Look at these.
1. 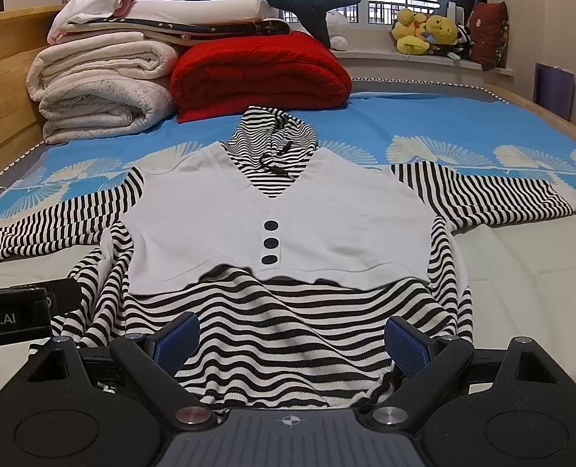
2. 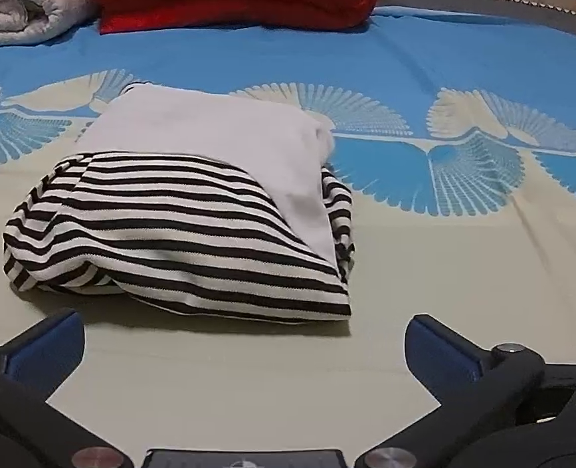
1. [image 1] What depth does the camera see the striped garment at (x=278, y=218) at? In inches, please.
19.9 inches
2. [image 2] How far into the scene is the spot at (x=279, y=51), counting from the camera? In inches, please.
32.8 inches
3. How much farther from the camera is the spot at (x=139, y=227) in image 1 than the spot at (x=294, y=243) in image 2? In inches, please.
5.1 inches
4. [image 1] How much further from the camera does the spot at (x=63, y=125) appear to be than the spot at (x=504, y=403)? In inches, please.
37.0 inches
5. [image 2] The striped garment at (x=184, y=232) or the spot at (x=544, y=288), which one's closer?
the striped garment at (x=184, y=232)
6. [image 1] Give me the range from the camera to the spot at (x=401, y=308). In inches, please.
12.5 inches
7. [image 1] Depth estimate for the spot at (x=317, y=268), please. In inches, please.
15.9 inches
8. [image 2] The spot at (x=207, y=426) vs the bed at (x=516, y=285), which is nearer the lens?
the spot at (x=207, y=426)
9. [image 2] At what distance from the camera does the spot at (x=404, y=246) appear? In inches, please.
17.4 inches
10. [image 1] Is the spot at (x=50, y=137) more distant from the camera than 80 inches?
nope
